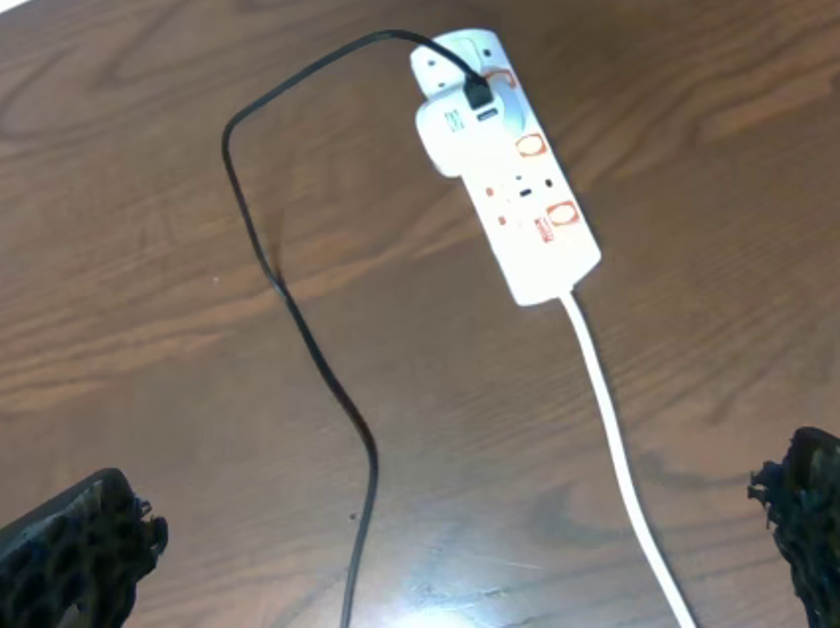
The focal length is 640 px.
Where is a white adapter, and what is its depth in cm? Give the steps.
Position in the image: (489, 147)
Edge pixels: (436, 38), (559, 294)
Apparent size = √((559 − 436)² + (294 − 38)²) = 284 px
Actual size ≈ 20.5 cm
Depth = focal length × actual size / apparent size = 640 × 20.5 / 284 = 46.2 cm
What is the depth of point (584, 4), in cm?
49.0
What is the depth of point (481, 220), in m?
0.450
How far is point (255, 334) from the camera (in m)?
0.473
